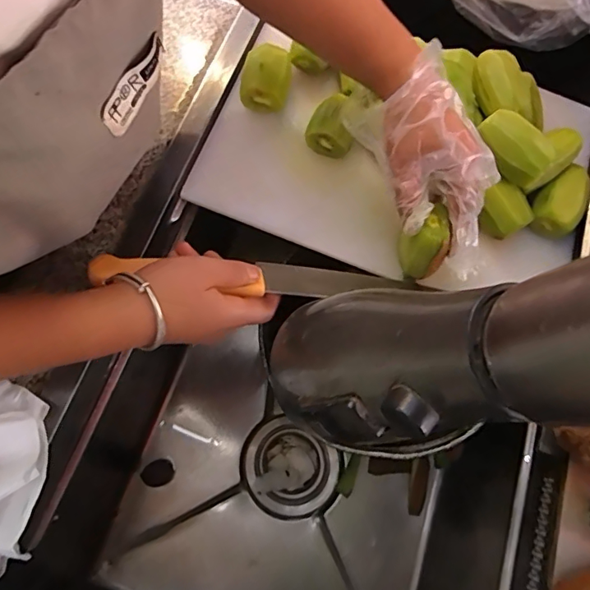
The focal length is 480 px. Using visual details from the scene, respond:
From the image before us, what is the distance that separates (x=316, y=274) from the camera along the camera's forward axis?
1.358 feet

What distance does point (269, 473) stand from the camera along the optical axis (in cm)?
58.2

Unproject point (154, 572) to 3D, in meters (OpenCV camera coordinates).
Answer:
(-0.148, 0.292, 0.519)

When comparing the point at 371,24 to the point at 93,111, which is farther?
the point at 371,24

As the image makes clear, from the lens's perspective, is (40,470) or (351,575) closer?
(40,470)

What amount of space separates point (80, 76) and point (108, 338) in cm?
15.4

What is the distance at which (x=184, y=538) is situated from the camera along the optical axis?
0.541 m

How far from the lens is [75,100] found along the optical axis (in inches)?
9.37

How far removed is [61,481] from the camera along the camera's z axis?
1.310ft

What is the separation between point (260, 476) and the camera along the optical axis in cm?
57.2

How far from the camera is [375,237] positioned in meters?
0.436

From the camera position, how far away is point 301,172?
0.450m

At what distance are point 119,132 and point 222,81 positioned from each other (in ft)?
0.669

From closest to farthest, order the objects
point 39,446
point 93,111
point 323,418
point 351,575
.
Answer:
point 323,418 < point 93,111 < point 39,446 < point 351,575

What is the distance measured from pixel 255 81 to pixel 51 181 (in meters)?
0.243

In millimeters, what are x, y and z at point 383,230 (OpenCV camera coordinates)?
(81, -60, 437)

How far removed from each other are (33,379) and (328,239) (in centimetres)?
26.6

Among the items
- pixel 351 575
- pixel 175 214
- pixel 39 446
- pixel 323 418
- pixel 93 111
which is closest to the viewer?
pixel 323 418

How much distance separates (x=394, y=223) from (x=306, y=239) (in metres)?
0.083

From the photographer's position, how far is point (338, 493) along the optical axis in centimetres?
55.7

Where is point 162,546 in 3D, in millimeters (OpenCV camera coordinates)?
(-145, 272, 534)

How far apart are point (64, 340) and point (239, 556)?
0.373m
